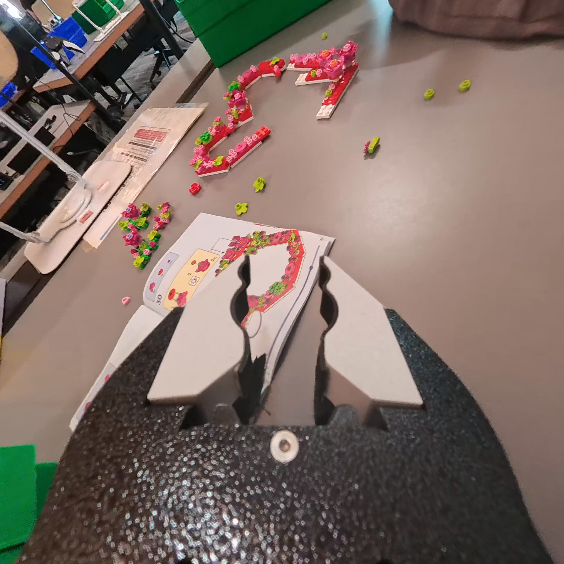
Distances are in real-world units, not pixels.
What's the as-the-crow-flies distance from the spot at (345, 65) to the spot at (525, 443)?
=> 36 cm.
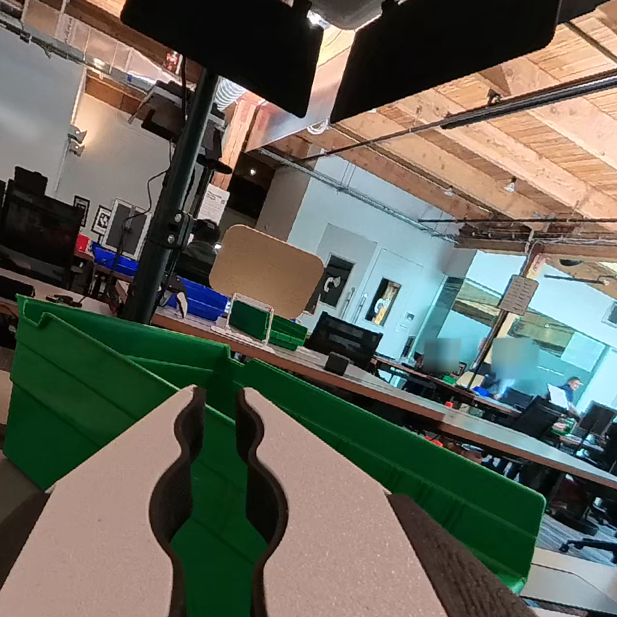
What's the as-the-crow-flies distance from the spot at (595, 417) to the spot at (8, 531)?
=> 602 cm.
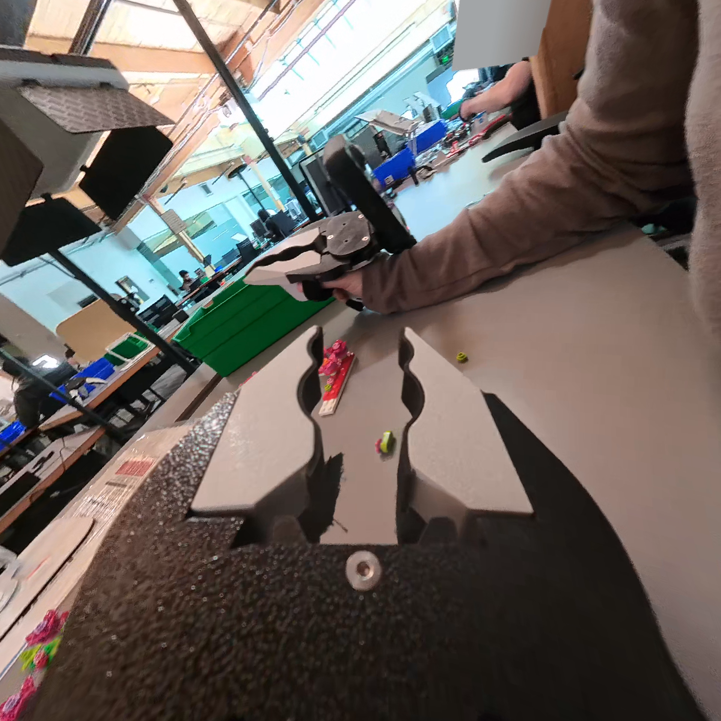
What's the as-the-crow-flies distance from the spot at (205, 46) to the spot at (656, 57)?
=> 160 cm.
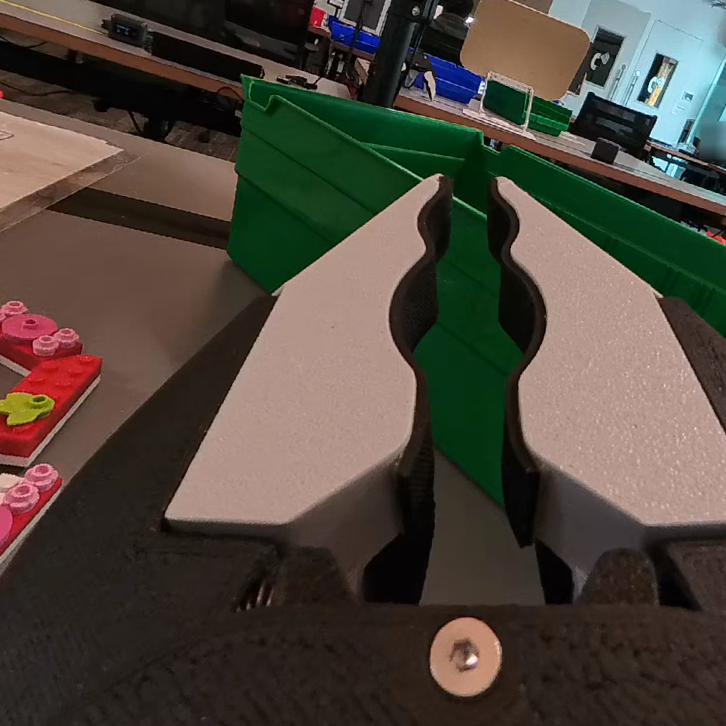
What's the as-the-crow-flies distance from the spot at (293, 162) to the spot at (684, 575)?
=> 27 cm.
